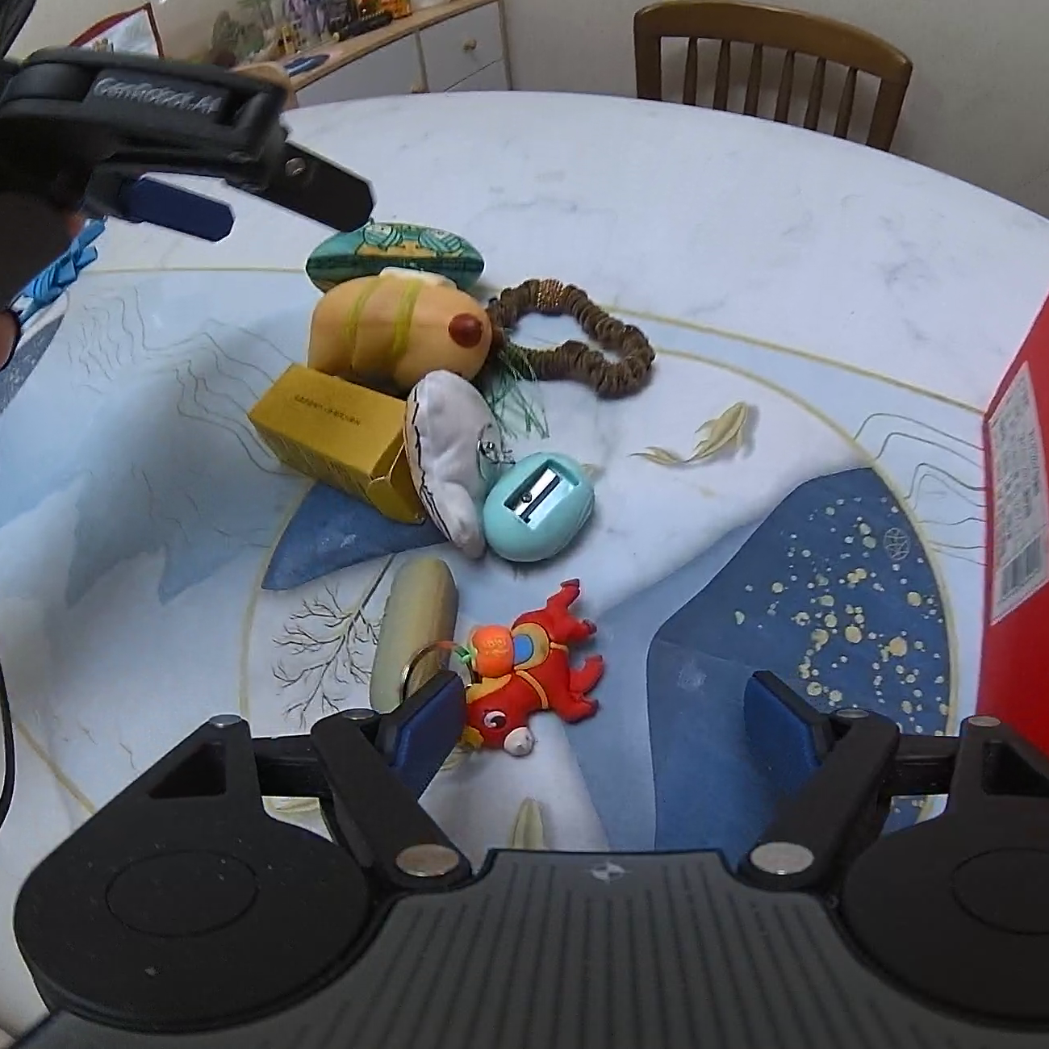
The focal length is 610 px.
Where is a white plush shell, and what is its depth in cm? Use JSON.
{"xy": [447, 461], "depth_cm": 18.0}
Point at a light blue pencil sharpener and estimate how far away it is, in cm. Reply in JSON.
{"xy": [540, 505], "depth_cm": 19.0}
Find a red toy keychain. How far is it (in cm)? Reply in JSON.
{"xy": [532, 670], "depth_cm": 16.9}
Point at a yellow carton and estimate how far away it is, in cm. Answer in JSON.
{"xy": [330, 428], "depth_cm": 19.3}
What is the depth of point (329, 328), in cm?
20.5
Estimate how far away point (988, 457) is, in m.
0.217
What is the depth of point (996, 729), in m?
0.080
